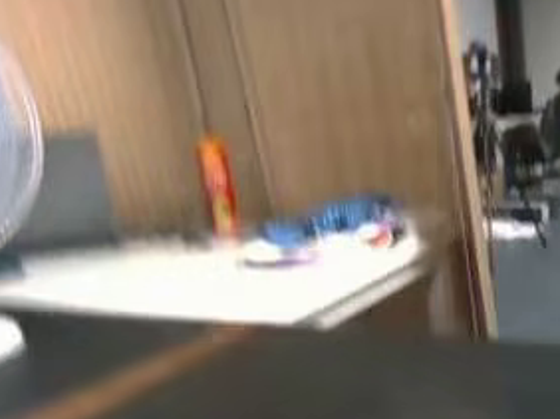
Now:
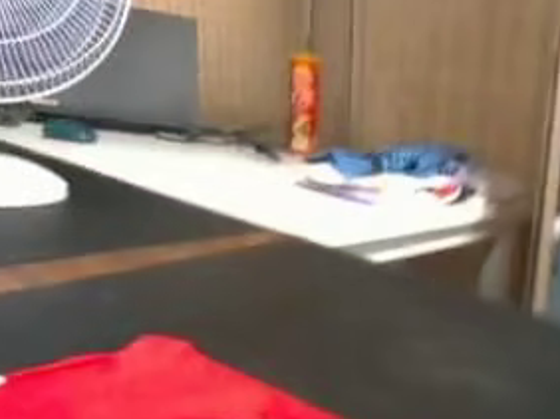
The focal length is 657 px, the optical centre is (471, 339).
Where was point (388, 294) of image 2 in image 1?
[360, 358]
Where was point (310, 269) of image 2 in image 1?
[283, 352]
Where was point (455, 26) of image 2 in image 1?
[341, 78]
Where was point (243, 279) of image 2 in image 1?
[226, 378]
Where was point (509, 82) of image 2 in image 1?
[405, 117]
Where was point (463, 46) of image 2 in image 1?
[354, 94]
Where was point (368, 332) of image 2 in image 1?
[355, 399]
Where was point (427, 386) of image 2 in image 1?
out of view
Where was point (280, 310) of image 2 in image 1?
[271, 400]
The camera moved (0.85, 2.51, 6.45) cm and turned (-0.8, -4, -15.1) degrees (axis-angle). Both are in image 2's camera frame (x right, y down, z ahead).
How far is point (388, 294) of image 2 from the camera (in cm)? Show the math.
Same point in image 1: (360, 358)
Lens distortion: small
Corrected for the turn = (360, 358) rotated by (0.8, 4, 15.1) degrees = (406, 325)
Shift in y = 325 − 294 = 31 px
Pixels from centre = 325 − 339 = -14 px
Depth = (focal length × move down − pixels from centre × move ahead) ÷ shift = (657 × 2.51 − (-14) × 6.45) ÷ 31 = (1649.07 − (-90.3)) ÷ 31 = 1739.37 ÷ 31 = 56.1 cm
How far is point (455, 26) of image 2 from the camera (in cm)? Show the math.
Same point in image 1: (341, 78)
Lens distortion: small
Corrected for the turn = (341, 78) rotated by (0.8, 4, 15.1) degrees = (460, 51)
Shift in y = 51 − 26 = 25 px
Pixels from centre = 51 − 339 = -288 px
Depth = (focal length × move down − pixels from centre × move ahead) ÷ shift = (657 × 2.51 − (-288) × 6.45) ÷ 25 = (1649.07 − (-1857.6)) ÷ 25 = 3506.67 ÷ 25 = 140.3 cm
